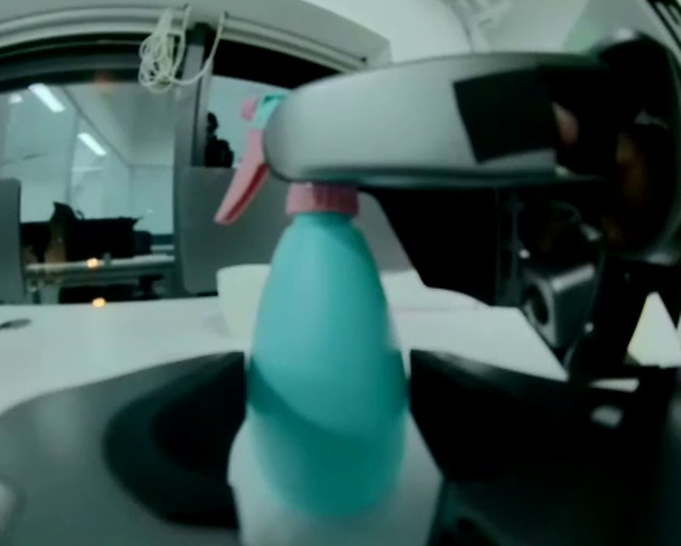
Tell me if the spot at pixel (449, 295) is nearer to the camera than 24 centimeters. no
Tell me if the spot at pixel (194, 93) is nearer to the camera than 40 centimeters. no
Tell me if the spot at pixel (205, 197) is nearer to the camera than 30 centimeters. no
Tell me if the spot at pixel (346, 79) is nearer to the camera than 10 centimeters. yes
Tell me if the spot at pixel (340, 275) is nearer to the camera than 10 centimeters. yes
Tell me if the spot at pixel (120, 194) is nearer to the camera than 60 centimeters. no
